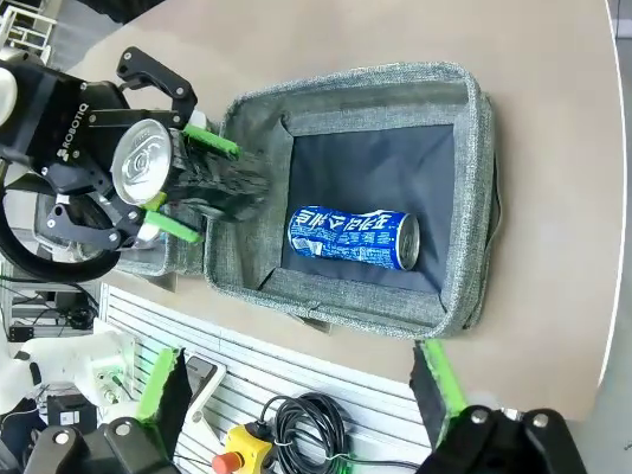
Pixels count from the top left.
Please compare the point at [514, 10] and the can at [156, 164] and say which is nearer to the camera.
Between the point at [514, 10] and the can at [156, 164], the lens is nearest to the can at [156, 164].
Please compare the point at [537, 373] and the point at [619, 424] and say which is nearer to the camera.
Between the point at [537, 373] and the point at [619, 424], the lens is nearest to the point at [537, 373].
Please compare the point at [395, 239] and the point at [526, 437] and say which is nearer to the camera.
Between the point at [395, 239] and the point at [526, 437], the lens is nearest to the point at [526, 437].
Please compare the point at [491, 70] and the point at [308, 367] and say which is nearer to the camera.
Between the point at [491, 70] and the point at [308, 367], the lens is nearest to the point at [491, 70].
